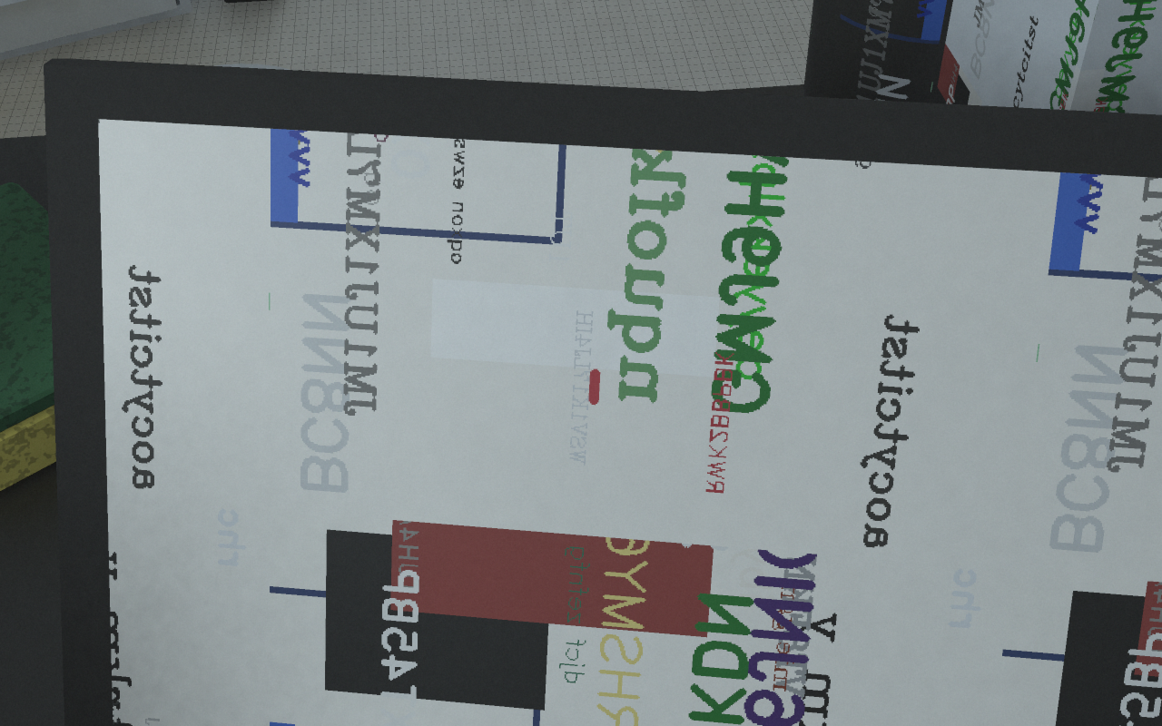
(1) is the spot at pixel column 1006, row 364 closer than 40 cm to the camera
Yes or no?
Solution: Yes.
(2) is the spot at pixel column 356, row 716 closer than 10 cm to the camera
Yes or no?
Solution: No.
(3) is the spot at pixel column 940, row 32 closer than 20 cm to the camera
Yes or no?
Solution: No.
(4) is the spot at pixel column 1018, row 623 closer than 40 cm to the camera
Yes or no?
Solution: Yes.
(5) is the spot at pixel column 938, row 437 closer than 13 cm to the camera
Yes or no?
Solution: No.
(6) is the spot at pixel column 44, row 5 closer than 84 cm to the camera
Yes or no?
Solution: No.
